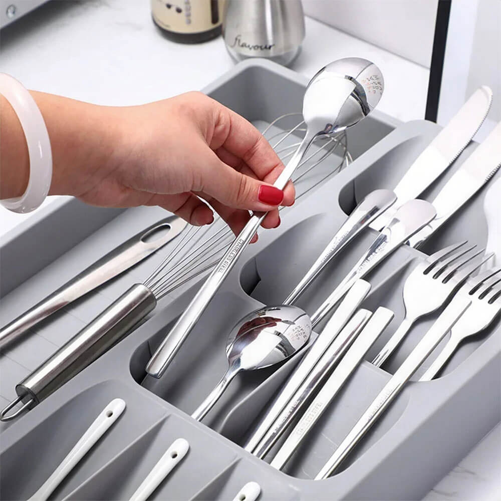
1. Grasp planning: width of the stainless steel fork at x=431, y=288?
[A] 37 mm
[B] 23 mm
B
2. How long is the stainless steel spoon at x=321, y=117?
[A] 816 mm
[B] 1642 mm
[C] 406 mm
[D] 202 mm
D
